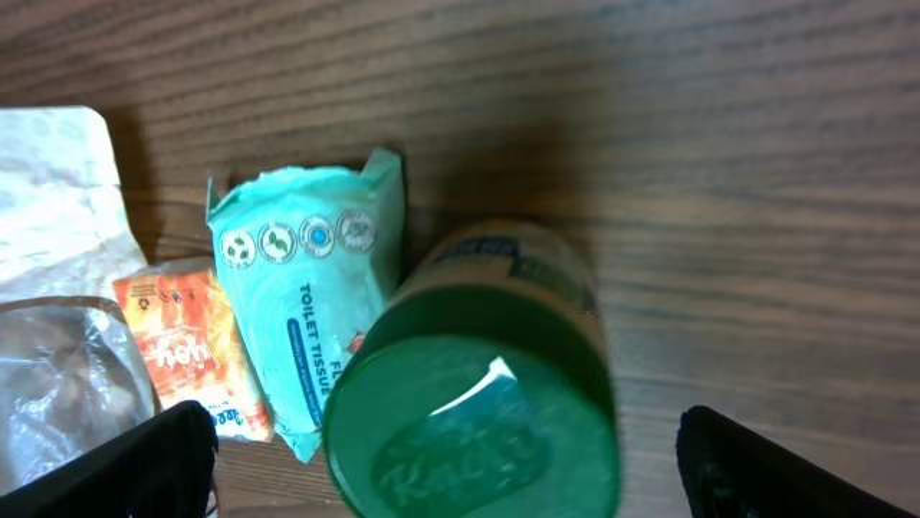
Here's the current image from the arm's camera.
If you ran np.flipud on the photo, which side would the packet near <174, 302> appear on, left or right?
left
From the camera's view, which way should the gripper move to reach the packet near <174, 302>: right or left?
left
